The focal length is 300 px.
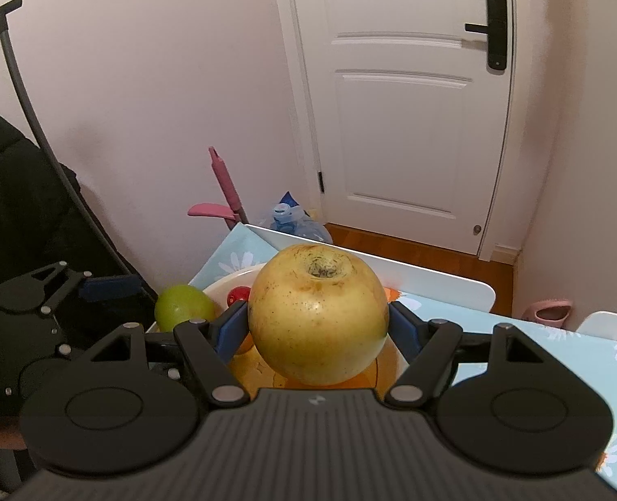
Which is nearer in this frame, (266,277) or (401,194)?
(266,277)

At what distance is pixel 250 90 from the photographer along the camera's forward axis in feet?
3.00

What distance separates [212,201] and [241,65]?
45.7 centimetres

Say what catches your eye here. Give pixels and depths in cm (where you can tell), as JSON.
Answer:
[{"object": "blue water bottle", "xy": [297, 223]}, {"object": "black chair", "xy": [30, 211]}, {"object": "large yellow apple", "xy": [317, 315], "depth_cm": 10.9}]

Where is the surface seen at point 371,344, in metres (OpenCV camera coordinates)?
(0.025, 0.038, 0.117)

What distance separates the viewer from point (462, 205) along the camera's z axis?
3.664ft

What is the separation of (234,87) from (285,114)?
1.021 ft

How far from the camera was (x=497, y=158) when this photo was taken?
902 mm

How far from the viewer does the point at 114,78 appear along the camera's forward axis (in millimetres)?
496

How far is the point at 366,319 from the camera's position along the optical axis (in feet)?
0.38

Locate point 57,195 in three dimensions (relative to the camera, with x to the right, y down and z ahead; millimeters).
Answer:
(-430, -86, 381)

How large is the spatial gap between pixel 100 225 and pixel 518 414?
660 mm

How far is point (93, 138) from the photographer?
19.97 inches

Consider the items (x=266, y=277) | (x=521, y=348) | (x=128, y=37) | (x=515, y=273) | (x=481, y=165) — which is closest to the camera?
(x=521, y=348)

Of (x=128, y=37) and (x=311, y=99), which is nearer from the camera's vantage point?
(x=128, y=37)

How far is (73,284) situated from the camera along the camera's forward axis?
0.539 ft

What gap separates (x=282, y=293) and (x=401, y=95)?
3.444 ft

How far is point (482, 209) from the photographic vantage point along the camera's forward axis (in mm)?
1075
